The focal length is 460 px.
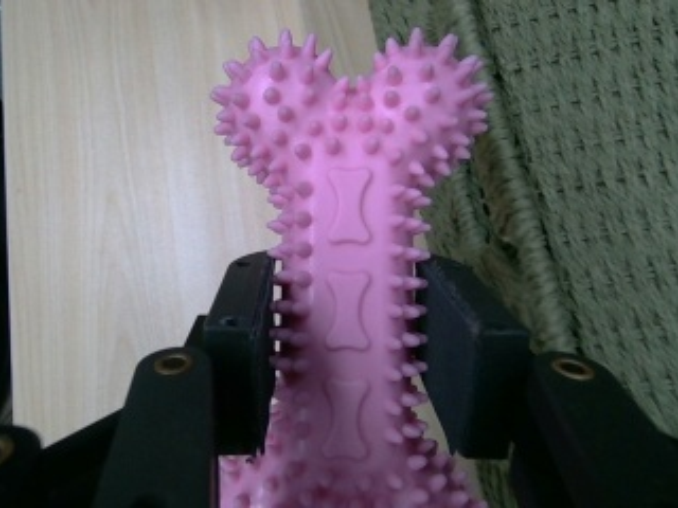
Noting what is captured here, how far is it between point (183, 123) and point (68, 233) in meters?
0.095

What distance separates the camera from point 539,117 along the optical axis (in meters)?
0.254

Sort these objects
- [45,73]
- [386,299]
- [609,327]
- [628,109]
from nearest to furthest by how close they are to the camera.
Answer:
[386,299]
[609,327]
[628,109]
[45,73]

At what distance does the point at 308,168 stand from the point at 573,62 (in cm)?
24.1

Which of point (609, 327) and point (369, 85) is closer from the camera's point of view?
point (369, 85)

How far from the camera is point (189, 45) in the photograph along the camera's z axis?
11.08 inches

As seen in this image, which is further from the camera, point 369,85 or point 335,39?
point 335,39

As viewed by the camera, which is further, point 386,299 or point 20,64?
point 20,64

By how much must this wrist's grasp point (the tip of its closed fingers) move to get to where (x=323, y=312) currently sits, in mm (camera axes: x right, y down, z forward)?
(-1, 3, -35)

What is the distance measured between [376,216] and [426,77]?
26 mm

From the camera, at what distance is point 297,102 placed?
0.081 metres

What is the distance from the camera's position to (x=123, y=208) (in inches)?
10.32

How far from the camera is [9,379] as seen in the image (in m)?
0.314

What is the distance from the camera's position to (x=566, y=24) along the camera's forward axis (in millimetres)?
265

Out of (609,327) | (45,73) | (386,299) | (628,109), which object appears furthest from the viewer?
(45,73)

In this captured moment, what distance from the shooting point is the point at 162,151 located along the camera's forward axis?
10.55 inches

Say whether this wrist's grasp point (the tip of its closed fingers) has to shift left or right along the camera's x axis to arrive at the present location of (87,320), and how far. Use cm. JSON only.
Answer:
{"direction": "left", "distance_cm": 14.1}

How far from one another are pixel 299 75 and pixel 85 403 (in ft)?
0.775

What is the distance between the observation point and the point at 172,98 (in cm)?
27.5

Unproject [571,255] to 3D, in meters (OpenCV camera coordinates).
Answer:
(0.115, 0.001, 0.240)

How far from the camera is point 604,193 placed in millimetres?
246

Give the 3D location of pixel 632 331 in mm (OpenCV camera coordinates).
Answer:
(139, 37, 231)

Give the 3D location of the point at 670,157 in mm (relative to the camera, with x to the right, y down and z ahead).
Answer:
(167, -49, 247)

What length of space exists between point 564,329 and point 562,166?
8.4 centimetres

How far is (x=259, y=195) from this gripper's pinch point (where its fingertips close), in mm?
158

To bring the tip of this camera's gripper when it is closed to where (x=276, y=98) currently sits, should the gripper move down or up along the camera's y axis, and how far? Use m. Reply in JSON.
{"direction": "up", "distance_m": 0.034}

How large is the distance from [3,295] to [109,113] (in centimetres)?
16.6
